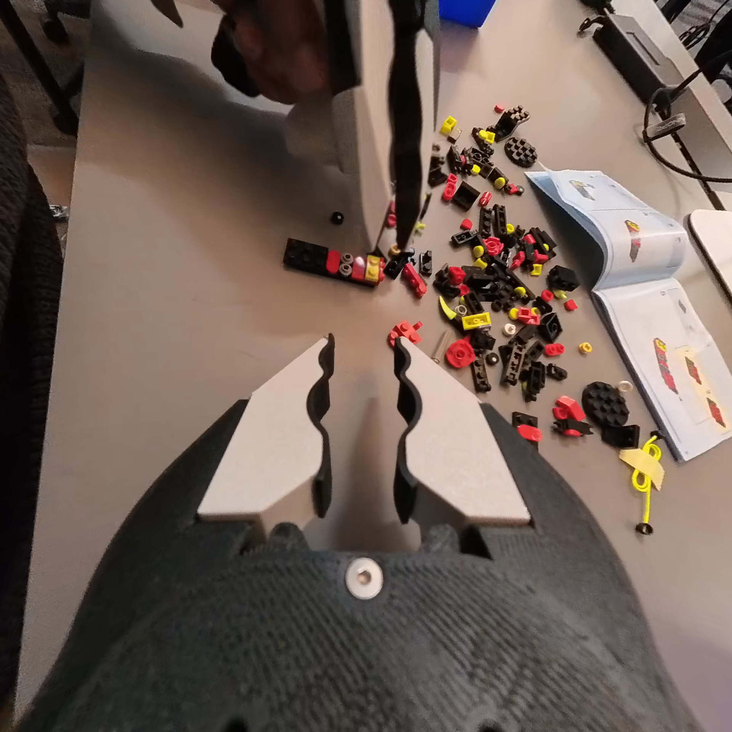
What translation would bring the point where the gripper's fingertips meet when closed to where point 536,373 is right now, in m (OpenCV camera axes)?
(0.110, 0.019, 0.046)

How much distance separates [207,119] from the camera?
20.1 centimetres

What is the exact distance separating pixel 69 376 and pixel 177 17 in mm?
254

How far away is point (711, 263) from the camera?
0.308 meters

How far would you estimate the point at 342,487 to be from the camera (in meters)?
0.152

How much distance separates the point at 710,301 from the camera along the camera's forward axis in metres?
0.286

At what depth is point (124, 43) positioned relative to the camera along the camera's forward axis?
202mm

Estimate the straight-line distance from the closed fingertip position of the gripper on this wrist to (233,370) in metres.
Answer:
0.070

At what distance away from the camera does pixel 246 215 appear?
0.186m

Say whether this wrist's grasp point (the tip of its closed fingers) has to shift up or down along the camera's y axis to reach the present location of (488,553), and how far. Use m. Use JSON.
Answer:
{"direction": "down", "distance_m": 0.050}

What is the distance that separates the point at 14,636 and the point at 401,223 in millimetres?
243

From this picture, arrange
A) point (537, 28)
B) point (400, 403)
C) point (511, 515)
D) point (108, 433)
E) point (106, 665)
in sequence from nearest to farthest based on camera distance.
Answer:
1. point (106, 665)
2. point (511, 515)
3. point (400, 403)
4. point (108, 433)
5. point (537, 28)

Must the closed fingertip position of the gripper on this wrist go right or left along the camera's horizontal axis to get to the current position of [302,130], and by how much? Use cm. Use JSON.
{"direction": "left", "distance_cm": 3.2}

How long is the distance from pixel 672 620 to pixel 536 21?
60.3cm

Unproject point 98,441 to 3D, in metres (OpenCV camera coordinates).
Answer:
(-0.115, 0.033, 0.132)

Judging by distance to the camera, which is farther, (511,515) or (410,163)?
(410,163)

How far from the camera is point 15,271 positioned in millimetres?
140

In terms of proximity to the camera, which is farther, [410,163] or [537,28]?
[537,28]

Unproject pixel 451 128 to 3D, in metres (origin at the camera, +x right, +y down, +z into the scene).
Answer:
(0.072, -0.201, 0.260)

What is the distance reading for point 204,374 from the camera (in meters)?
0.152

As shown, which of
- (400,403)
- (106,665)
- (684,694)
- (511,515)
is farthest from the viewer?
(684,694)

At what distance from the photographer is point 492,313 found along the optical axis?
8.37 inches

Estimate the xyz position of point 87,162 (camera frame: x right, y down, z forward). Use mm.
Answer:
(-154, -113, 170)

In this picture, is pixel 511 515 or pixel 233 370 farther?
pixel 233 370

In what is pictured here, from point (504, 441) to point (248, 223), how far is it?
0.183m

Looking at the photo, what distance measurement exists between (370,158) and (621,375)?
0.229 metres

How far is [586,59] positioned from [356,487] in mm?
566
